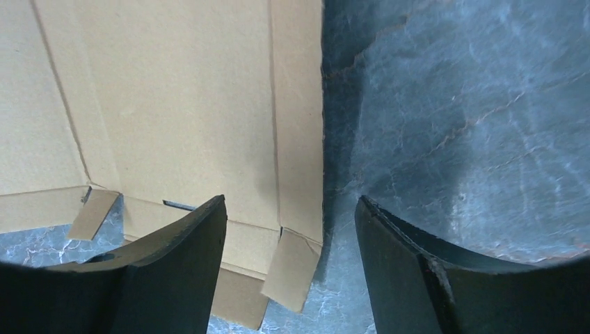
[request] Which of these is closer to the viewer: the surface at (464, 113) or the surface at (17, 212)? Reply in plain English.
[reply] Between the surface at (17, 212) and the surface at (464, 113), the nearer to the camera turns out to be the surface at (464, 113).
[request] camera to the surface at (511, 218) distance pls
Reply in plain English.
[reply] The surface at (511, 218) lies at roughly 5 inches from the camera.
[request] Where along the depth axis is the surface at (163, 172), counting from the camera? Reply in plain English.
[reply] Seen from the camera, the surface at (163, 172) lies at a depth of 8 inches.
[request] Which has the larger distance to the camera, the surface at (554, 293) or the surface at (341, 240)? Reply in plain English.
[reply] Between the surface at (341, 240) and the surface at (554, 293), the one that lies farther from the camera is the surface at (341, 240).
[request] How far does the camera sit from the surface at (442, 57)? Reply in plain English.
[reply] In camera coordinates, the surface at (442, 57) has a depth of 5 inches.
